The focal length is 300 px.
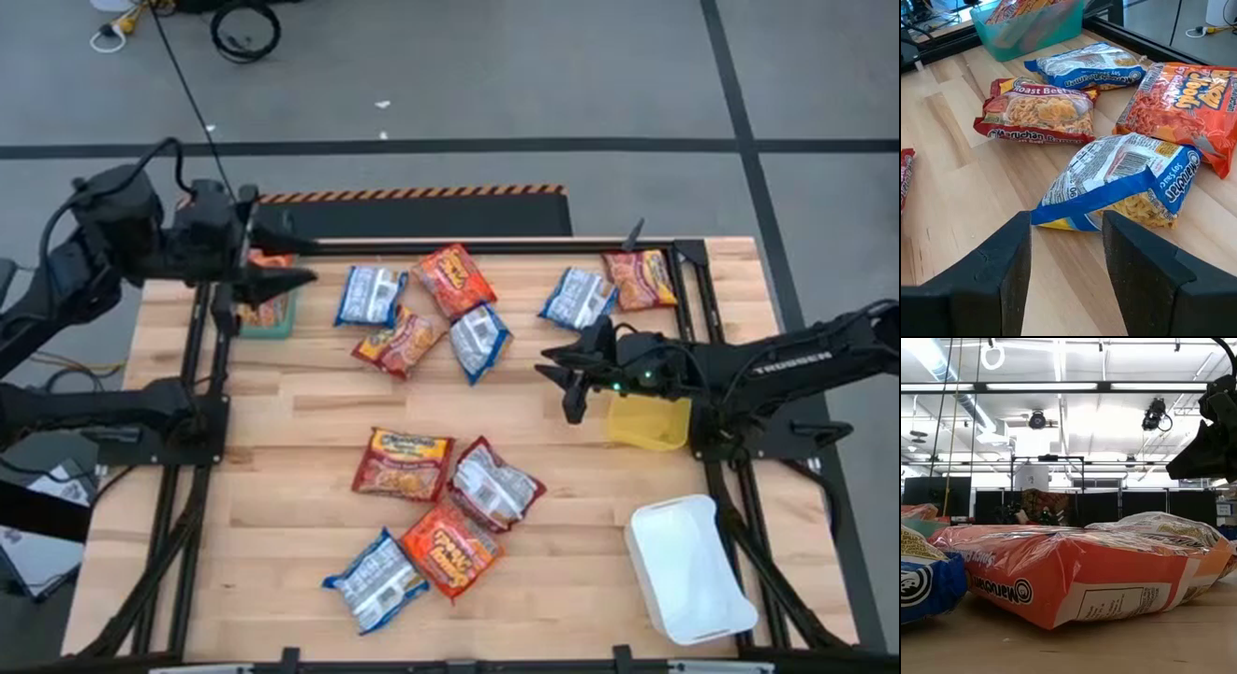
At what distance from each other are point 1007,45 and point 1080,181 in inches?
14.15

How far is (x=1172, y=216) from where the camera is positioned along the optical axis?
22.0 centimetres

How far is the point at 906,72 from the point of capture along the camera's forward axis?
1.774 ft

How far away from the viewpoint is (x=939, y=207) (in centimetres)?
29.3

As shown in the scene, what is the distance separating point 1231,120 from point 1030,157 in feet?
0.665

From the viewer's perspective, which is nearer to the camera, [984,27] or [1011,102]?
[1011,102]

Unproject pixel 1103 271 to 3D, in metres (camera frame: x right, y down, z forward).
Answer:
(0.025, 0.079, 0.232)

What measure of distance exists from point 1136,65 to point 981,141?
0.223 m

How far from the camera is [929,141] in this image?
1.236 feet

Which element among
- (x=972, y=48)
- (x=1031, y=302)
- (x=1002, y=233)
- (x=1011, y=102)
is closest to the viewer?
(x=1002, y=233)

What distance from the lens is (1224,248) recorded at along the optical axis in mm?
238

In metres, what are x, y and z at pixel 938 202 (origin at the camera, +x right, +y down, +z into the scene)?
(-0.134, 0.036, 0.299)

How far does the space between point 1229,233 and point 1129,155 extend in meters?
0.098

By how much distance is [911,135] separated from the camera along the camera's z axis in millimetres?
390

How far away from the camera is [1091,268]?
0.770ft

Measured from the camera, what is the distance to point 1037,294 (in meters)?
0.223

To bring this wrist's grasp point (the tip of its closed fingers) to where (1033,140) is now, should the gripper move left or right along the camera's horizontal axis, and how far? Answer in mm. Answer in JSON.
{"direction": "left", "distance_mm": 40}

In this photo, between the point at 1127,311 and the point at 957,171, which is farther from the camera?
the point at 957,171

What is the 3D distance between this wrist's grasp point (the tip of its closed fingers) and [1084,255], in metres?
0.143

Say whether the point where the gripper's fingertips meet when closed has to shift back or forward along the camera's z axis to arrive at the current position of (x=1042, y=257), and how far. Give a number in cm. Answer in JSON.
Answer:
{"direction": "forward", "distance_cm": 13.5}

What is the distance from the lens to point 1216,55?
210.6 cm

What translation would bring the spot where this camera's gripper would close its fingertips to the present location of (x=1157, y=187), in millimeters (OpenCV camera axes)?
(58, -6, 99)

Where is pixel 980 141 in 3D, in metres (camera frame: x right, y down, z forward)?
(-0.110, -0.033, 0.365)

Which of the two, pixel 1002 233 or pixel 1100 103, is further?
pixel 1100 103

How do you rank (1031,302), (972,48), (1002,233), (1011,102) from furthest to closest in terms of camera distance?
(972,48) → (1011,102) → (1031,302) → (1002,233)

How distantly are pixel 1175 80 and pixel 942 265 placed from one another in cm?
30.0

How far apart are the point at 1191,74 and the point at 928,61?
0.464 m
